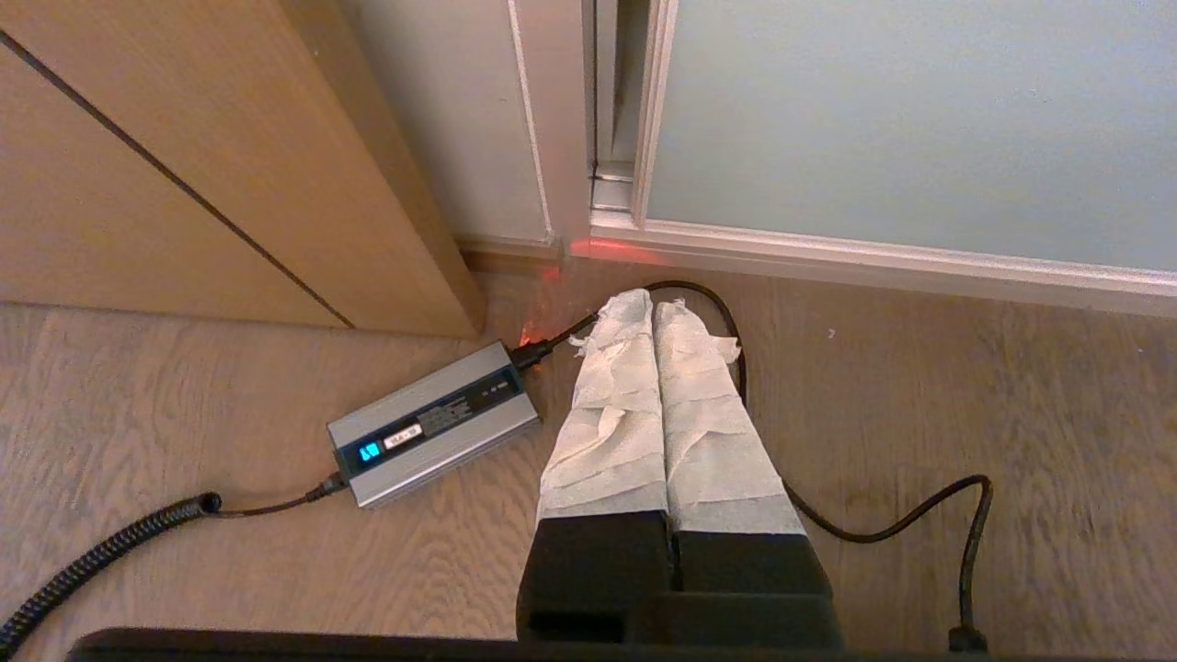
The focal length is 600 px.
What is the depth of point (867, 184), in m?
0.617
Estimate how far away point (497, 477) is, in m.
0.671
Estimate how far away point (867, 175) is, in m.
0.601
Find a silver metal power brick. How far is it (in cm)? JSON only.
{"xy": [427, 428], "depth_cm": 64.2}
